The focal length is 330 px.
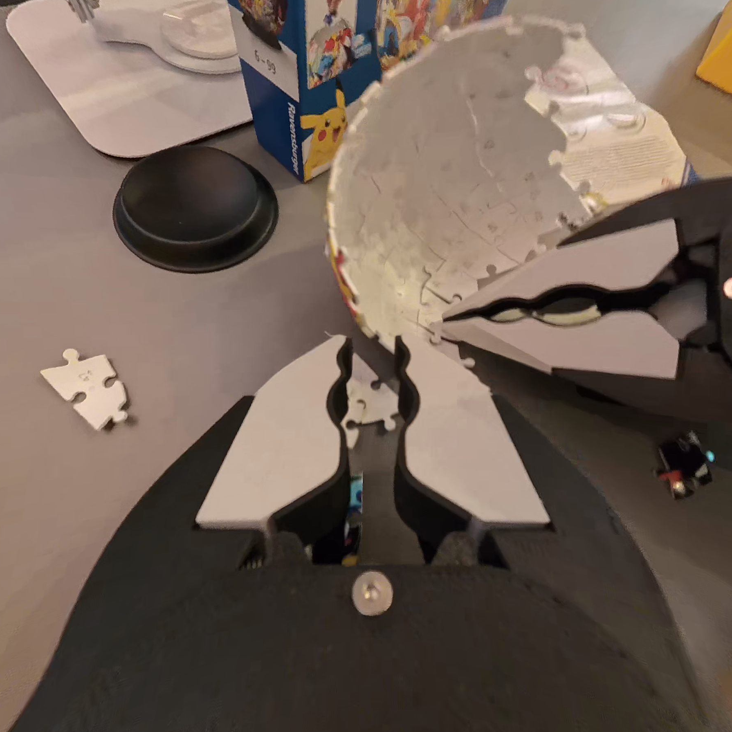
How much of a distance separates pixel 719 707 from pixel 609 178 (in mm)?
325

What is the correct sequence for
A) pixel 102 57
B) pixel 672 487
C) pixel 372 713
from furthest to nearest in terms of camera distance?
pixel 102 57, pixel 672 487, pixel 372 713

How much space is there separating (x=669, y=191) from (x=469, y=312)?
8.8 cm

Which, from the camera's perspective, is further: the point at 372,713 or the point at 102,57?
the point at 102,57

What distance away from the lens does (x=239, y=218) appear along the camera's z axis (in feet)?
0.618

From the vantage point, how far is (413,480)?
0.229 ft

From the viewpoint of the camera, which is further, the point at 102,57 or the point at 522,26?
the point at 102,57

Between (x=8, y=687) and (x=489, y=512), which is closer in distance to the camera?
(x=489, y=512)

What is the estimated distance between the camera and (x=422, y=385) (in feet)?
0.319

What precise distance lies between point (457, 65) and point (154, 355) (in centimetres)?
18.4

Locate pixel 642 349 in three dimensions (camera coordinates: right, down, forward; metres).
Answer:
(0.106, -0.006, 0.123)

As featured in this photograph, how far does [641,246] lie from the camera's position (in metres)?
0.128

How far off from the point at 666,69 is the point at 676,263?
1.223ft

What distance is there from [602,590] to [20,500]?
0.673 feet

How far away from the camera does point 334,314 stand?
189 millimetres

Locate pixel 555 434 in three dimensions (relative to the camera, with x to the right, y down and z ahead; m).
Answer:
(0.105, 0.038, 0.179)

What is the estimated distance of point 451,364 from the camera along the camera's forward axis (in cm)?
10.6

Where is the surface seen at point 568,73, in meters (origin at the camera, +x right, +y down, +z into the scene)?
(0.188, -0.271, 0.299)

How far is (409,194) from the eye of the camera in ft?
0.527

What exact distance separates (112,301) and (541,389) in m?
0.239

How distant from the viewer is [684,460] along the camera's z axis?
7.02 inches

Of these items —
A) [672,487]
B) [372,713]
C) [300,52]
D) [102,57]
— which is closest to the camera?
[372,713]

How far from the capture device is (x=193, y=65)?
231 millimetres
